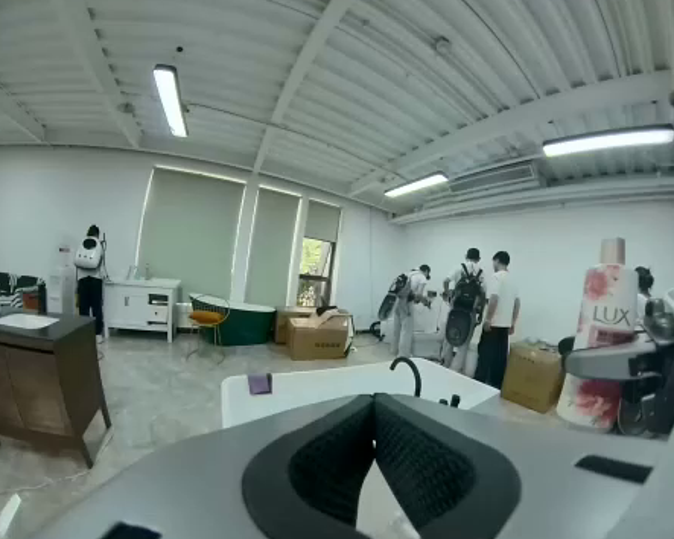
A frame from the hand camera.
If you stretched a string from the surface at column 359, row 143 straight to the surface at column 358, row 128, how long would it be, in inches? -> 12.9 in
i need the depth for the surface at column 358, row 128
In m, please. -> 2.489 m
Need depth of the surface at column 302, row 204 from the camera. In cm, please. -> 420.3 cm
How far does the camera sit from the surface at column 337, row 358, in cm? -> 309.5 cm
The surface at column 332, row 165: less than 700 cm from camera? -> yes
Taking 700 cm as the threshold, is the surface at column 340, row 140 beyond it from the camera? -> no
